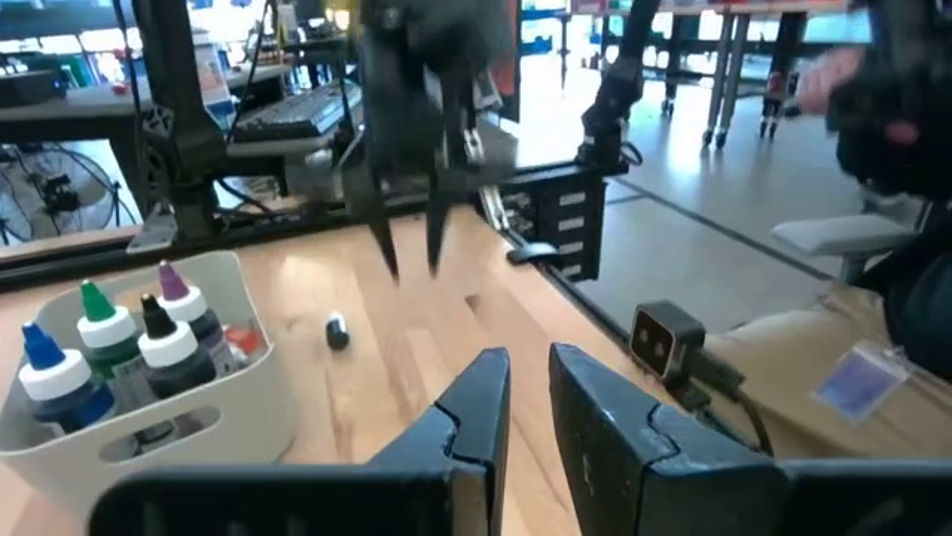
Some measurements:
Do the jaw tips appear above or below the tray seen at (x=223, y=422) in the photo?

above

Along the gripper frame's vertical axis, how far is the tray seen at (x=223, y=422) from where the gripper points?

down: 4.8 in

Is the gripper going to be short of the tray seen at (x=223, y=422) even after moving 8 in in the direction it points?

nope

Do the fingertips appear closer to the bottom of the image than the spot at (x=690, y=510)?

nope

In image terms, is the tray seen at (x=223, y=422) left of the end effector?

yep

